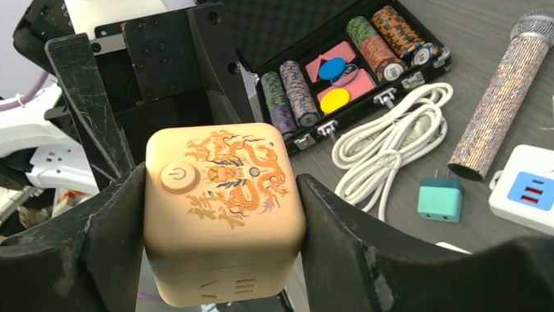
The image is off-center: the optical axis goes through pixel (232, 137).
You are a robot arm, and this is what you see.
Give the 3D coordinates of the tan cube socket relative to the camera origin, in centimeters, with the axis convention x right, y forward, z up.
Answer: (-0.3, 11.9, -2.6)
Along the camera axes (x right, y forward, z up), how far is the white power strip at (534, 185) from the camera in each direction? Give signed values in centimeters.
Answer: (30.0, 34.7, -4.8)
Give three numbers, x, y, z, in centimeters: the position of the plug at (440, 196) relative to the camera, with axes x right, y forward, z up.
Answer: (23.7, 39.8, -6.8)
